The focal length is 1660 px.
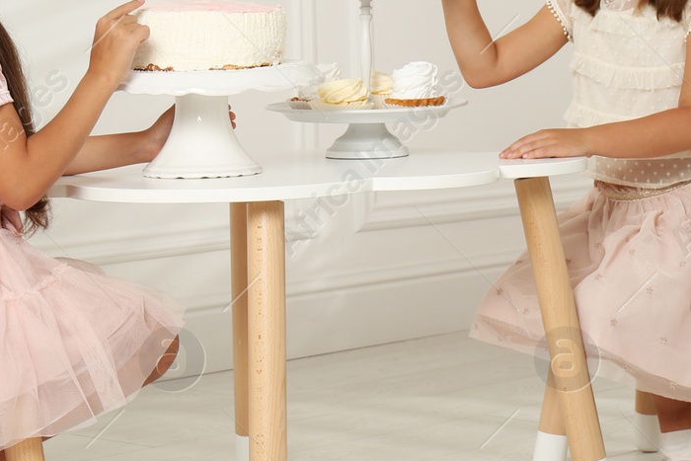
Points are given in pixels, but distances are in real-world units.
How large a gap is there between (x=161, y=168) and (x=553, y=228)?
62 centimetres

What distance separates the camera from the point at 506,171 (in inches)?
95.1

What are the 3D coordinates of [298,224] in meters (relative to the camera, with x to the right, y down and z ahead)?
(-0.11, -0.01, 4.06)

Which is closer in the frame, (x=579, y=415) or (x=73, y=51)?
(x=579, y=415)

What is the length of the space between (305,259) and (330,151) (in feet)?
4.75

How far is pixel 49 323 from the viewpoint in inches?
90.3

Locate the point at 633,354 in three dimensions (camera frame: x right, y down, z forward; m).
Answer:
(0.45, 0.19, 2.59)

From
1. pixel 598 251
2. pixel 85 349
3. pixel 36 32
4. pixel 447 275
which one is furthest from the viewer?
pixel 447 275

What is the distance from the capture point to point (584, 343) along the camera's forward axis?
103 inches

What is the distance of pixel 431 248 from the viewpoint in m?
4.33

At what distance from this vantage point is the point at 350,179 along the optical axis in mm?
2368

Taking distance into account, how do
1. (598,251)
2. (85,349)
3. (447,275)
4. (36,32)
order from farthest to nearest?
(447,275) → (36,32) → (598,251) → (85,349)

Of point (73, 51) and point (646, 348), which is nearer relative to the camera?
point (646, 348)

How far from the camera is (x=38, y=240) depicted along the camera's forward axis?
3.64 meters

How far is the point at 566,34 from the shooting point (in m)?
2.91

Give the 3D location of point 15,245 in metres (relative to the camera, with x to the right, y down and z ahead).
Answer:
(-0.47, 0.02, 2.39)

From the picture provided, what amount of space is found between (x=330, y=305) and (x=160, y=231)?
0.52m

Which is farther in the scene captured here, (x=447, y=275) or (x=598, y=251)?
(x=447, y=275)

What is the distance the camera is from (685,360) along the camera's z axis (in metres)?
2.61

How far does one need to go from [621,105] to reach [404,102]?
442 mm

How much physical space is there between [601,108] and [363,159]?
488mm

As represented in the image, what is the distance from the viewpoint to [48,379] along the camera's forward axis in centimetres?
226

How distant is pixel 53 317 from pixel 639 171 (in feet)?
3.43
